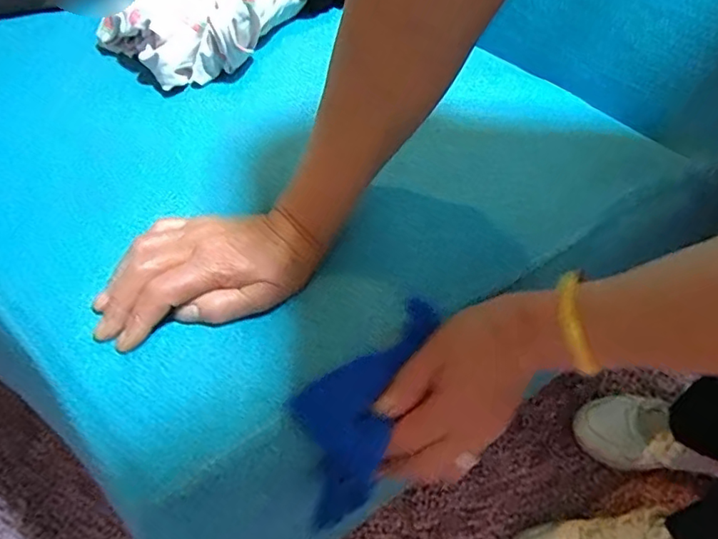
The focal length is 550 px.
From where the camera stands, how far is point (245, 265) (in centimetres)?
36.1

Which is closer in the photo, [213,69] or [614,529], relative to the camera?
[213,69]

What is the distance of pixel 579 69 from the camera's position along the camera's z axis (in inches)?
22.44

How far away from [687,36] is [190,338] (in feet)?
1.63

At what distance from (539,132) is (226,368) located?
37.0cm

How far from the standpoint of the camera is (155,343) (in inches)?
14.03

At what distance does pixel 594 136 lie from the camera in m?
0.53

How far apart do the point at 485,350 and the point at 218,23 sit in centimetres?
34.8

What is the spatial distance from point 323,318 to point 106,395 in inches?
5.48

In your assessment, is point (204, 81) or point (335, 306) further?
point (204, 81)

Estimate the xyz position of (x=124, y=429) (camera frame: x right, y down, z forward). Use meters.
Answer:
(-0.136, 0.090, 0.333)

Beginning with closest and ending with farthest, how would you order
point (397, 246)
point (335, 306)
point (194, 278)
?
point (194, 278) < point (335, 306) < point (397, 246)

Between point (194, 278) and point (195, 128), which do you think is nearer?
point (194, 278)

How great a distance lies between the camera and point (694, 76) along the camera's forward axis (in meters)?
0.49

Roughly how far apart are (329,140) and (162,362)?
6.79 inches

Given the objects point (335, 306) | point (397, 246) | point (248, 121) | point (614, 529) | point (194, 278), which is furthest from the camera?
point (614, 529)

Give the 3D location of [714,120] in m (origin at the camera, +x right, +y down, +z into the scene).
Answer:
(0.327, -0.139, 0.496)

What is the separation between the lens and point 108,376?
0.34 metres

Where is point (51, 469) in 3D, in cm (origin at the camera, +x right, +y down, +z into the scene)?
(-36.6, 23.1, 68.9)

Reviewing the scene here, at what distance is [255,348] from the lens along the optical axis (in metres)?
0.36

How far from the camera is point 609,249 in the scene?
1.574 feet

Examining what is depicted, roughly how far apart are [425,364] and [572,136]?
0.984ft

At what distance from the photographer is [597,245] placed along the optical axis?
46.9 cm
